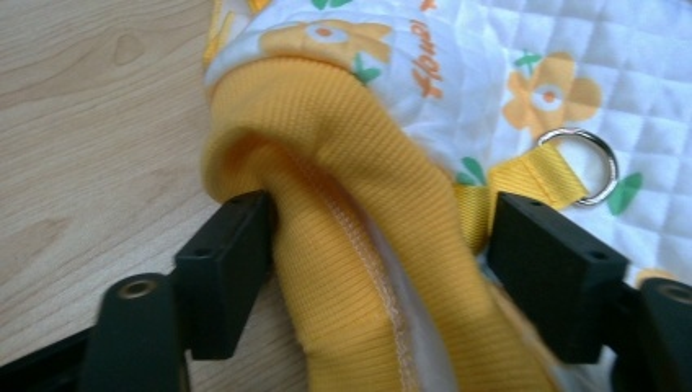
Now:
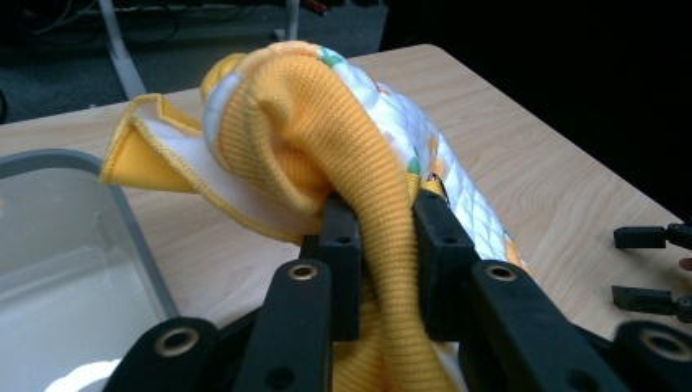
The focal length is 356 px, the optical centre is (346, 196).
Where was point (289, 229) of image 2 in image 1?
moved
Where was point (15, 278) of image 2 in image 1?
out of view
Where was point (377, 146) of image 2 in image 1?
moved
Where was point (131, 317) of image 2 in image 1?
out of view
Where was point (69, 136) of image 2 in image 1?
out of view
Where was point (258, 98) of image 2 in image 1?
moved
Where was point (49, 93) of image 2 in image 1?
out of view
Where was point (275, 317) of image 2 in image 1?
on the gripper
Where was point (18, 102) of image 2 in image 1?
out of view
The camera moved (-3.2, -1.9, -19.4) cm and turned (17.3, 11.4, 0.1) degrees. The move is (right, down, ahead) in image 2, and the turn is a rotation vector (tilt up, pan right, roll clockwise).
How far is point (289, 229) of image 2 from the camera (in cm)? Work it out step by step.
Same point in image 1: it moved, so can't triangulate
Depth by eye ≈ 11.0 cm
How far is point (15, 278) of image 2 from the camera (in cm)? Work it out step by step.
Same point in image 1: out of view, so can't triangulate
Depth by eye ≈ 22.5 cm
